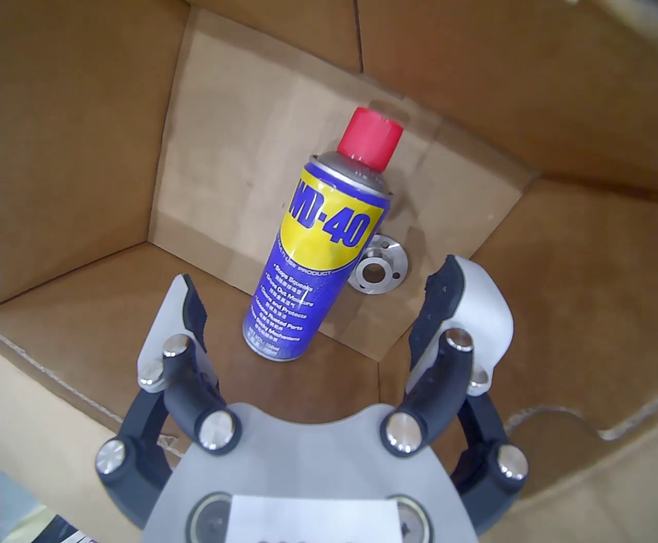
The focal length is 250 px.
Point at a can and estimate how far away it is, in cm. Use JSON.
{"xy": [319, 247], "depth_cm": 15.6}
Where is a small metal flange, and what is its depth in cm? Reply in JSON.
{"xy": [381, 268], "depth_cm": 20.4}
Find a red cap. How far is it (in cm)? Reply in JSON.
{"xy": [370, 136], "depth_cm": 14.3}
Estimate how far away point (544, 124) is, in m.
0.10
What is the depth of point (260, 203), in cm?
22.2
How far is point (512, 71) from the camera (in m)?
0.08
